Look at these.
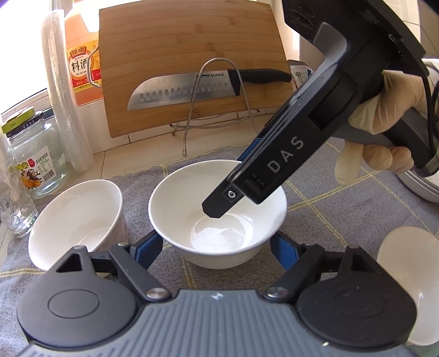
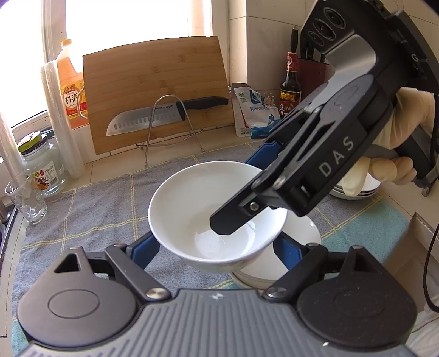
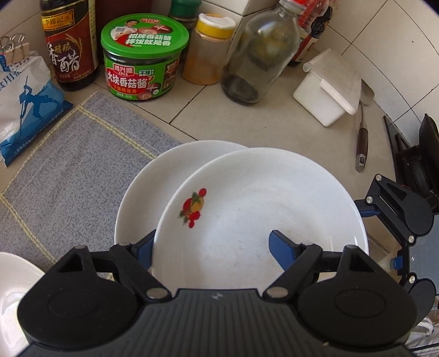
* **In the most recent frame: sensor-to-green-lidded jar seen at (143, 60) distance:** 172 mm
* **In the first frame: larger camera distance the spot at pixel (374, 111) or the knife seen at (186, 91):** The knife seen at (186, 91)
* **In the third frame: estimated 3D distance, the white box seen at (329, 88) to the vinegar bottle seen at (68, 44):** 360 mm
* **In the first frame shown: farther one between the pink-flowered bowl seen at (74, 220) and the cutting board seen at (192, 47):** The cutting board
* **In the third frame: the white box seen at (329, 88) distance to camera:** 257 mm
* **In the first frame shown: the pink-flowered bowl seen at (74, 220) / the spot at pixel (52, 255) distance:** 54 mm
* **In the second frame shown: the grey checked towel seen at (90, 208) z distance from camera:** 348 mm
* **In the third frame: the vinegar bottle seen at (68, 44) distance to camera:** 141 mm
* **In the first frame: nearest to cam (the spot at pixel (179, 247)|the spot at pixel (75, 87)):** The spot at pixel (179, 247)
